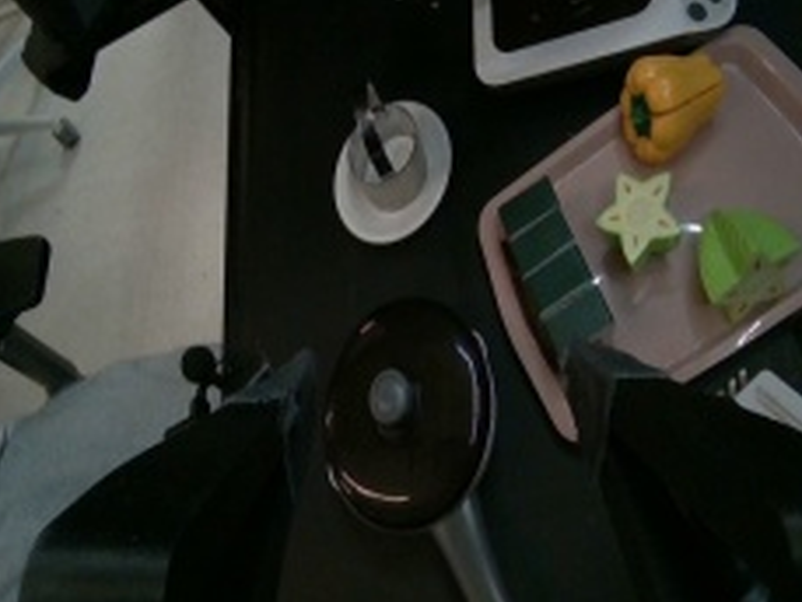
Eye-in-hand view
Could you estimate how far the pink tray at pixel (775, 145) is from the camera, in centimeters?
I'd say 36.9 centimeters.

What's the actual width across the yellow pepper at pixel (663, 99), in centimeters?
Around 6.2 centimeters, I'd say.

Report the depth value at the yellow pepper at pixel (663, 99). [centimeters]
Its depth is about 36.3 centimeters.

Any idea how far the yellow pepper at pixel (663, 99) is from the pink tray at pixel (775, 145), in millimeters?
Best guess: 82 millimeters.

